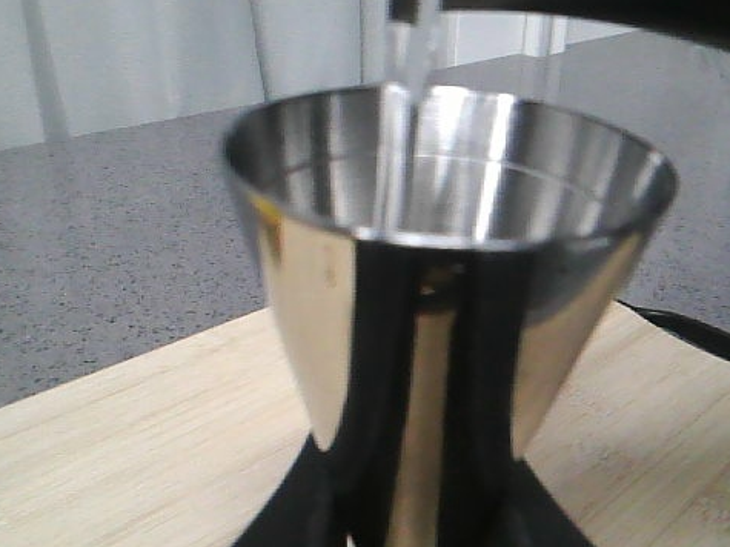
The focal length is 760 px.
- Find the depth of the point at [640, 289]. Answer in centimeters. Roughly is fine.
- Roughly 38 cm.
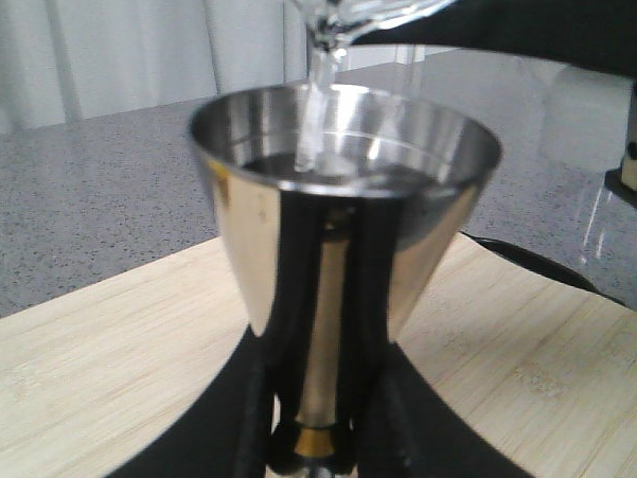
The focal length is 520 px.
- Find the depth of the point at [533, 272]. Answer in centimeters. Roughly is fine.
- Roughly 31 cm.
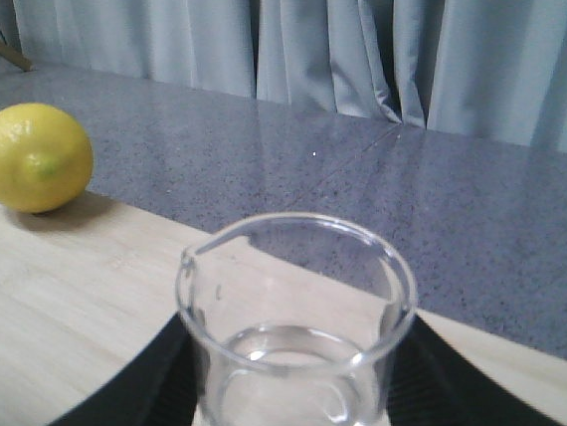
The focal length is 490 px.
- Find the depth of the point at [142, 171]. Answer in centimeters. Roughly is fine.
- Roughly 42 cm.
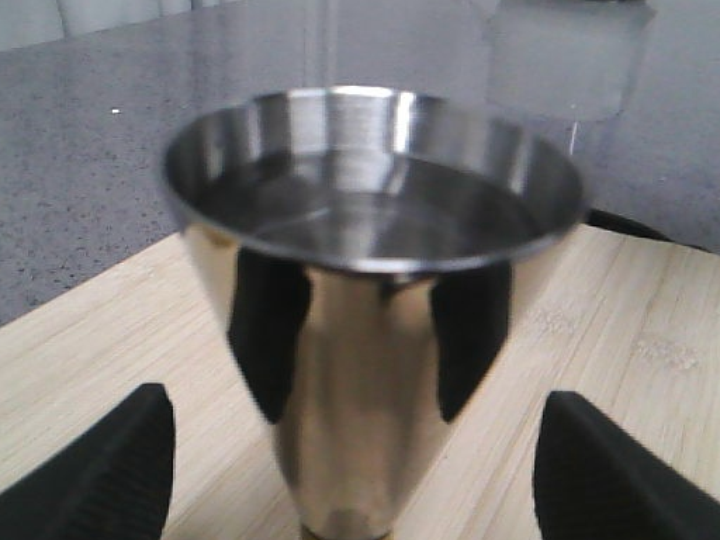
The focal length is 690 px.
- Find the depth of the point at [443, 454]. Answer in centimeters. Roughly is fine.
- Roughly 20 cm.
